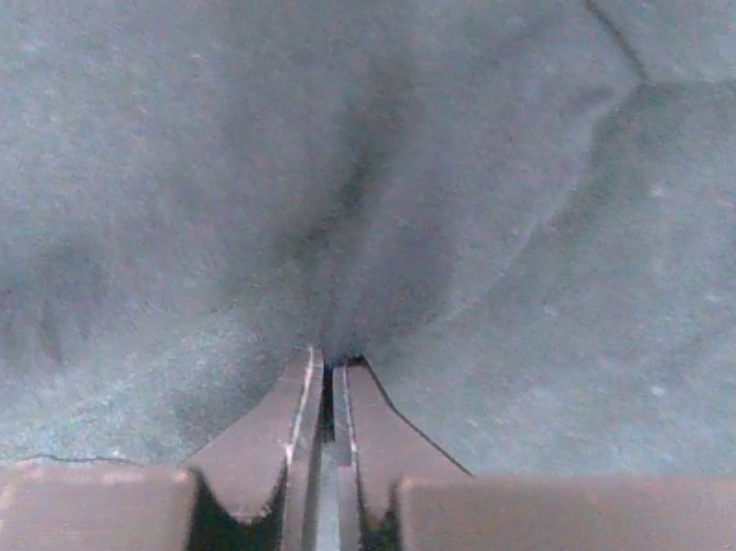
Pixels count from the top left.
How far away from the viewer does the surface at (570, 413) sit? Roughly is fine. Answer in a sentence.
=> It's 6 inches away.
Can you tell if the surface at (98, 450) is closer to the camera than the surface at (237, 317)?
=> No
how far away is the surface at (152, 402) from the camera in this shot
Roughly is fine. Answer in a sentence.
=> I'd estimate 7 inches.
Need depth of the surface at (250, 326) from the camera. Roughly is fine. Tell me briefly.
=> About 6 inches.
